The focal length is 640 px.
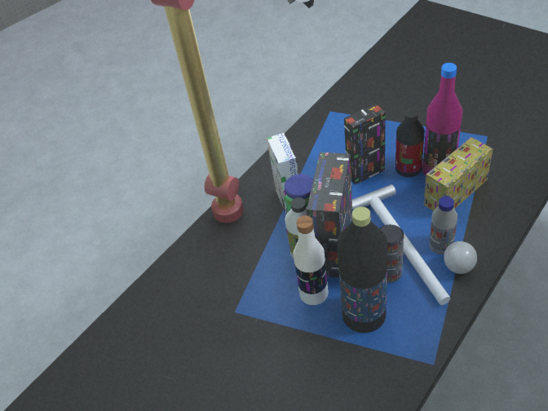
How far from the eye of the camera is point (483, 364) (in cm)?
197.1

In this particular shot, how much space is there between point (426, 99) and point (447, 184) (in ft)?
1.378

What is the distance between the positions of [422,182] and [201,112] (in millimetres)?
564

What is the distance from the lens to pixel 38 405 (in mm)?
1245

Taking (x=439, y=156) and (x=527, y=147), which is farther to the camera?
(x=527, y=147)

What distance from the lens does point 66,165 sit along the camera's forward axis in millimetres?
2817

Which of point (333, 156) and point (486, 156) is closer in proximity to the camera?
point (333, 156)

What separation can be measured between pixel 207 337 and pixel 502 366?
1.095 metres

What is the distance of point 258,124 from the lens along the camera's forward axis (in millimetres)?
2851

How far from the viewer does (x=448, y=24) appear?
6.294 feet

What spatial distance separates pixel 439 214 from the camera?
1286 millimetres

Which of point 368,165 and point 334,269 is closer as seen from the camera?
point 334,269

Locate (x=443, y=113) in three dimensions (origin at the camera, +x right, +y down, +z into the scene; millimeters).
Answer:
(361, -196, 1357)

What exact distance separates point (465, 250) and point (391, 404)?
345 mm

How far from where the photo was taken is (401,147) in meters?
1.461

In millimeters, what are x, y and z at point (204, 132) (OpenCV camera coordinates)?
(-141, -148, 1305)

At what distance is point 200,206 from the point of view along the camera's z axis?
256.2cm
